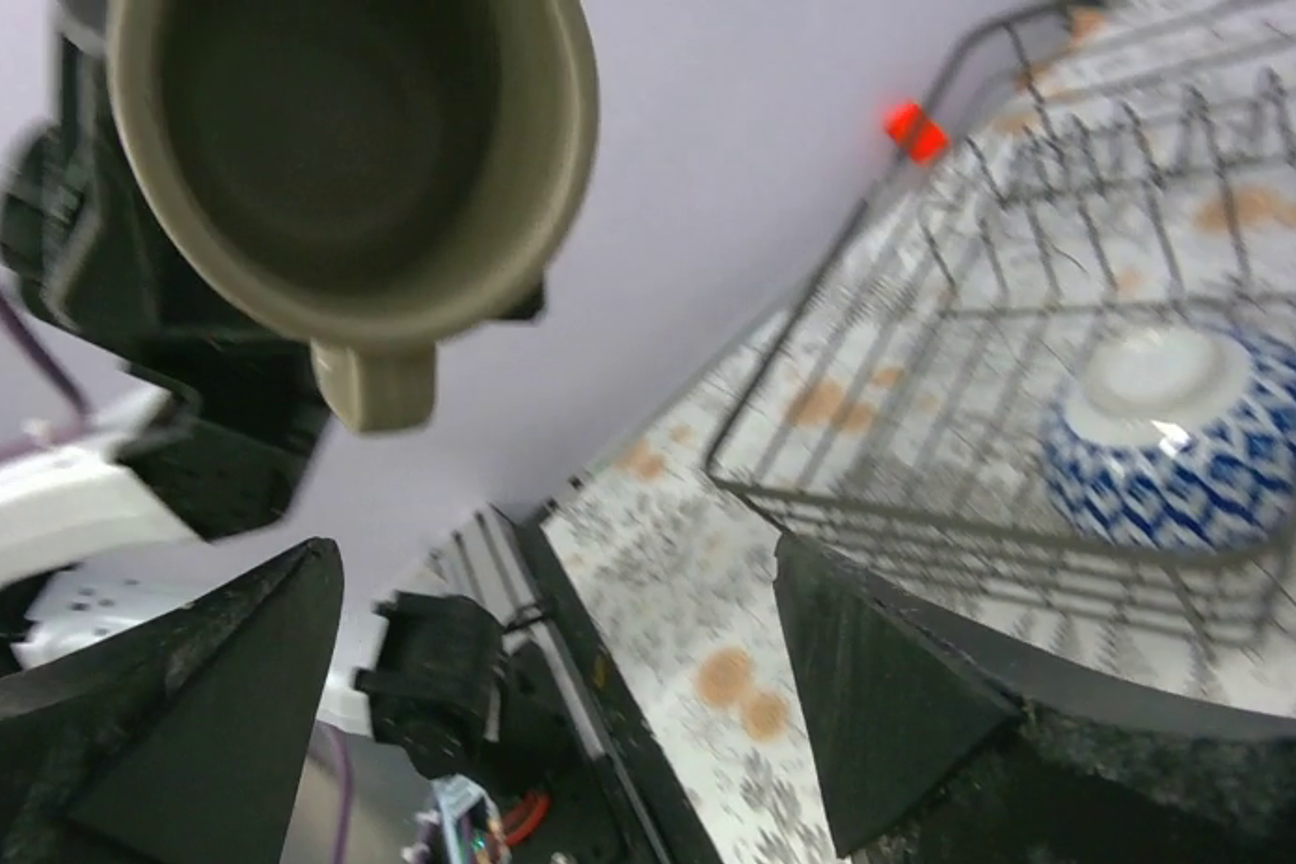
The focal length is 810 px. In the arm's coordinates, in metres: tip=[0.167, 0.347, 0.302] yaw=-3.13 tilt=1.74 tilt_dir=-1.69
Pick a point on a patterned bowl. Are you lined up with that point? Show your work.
Patterned bowl: at (1181, 423)
Going straight down, the gripper lands at: (556, 555)
Error right in the picture ≈ 0.148 m
Error up in the picture ≈ 0.161 m
Picture right, in the arm's axes = (cos(yaw), sin(yaw)) = (cos(-3.13), sin(-3.13)) = (-1.000, -0.012)
Picture up, in the arm's axes = (-sin(yaw), cos(yaw)) = (0.012, -1.000)
Move = error right · picture right + error up · picture up = 0.148 · (-1.000, -0.012) + 0.161 · (0.012, -1.000) = (-0.146, -0.163) m
New position = tip + move = (0.167, 0.347) + (-0.146, -0.163) = (0.021, 0.184) m
Distance to move = √((-0.146)² + (-0.163)²) = 0.219 m
Lined up (within 0.02 m)? 0.219 ≥ 0.02, so no
